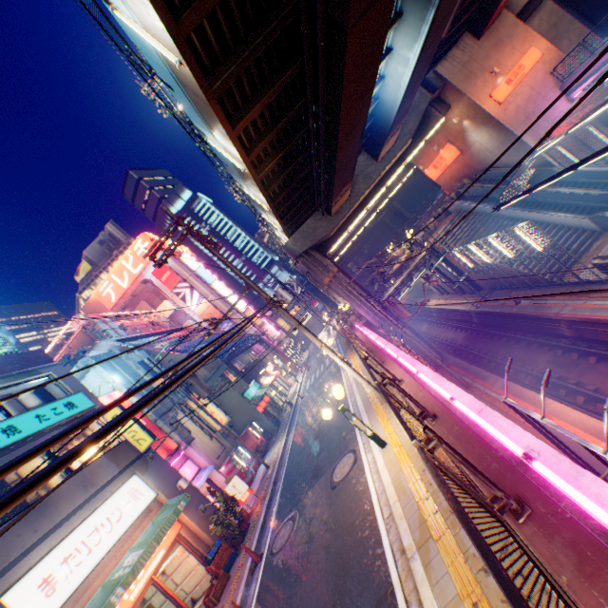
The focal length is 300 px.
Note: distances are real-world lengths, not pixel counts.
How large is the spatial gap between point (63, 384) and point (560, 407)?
21.6m

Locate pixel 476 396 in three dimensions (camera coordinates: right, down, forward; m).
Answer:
(9.77, 5.25, 17.22)

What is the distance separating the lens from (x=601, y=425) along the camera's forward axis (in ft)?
34.6

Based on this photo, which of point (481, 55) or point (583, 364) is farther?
point (481, 55)

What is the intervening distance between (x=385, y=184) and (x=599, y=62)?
566 inches

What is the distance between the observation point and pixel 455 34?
872 inches

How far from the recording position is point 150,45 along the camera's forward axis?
22.1ft

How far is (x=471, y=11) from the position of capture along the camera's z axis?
20.5 metres

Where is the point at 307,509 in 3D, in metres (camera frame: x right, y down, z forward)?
(0.11, 7.08, 10.46)

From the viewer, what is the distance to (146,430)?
45.5 feet

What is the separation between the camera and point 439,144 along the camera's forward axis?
95.0 ft

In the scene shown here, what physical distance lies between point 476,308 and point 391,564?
78.2 feet

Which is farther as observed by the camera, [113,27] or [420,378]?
[420,378]

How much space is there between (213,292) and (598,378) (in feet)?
146

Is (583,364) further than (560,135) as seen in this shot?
Yes

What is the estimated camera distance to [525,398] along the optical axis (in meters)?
14.2

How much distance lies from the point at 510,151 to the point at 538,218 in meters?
6.63

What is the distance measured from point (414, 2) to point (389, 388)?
14531 mm

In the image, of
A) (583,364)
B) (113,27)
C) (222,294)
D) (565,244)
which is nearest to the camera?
(113,27)

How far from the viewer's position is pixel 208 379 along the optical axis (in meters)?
25.9

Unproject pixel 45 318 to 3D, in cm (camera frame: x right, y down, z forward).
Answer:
(-5626, 320, 6606)

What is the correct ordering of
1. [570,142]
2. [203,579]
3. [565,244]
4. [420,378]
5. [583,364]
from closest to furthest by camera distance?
1. [420,378]
2. [203,579]
3. [583,364]
4. [565,244]
5. [570,142]

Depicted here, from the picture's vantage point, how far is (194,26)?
19.0 ft
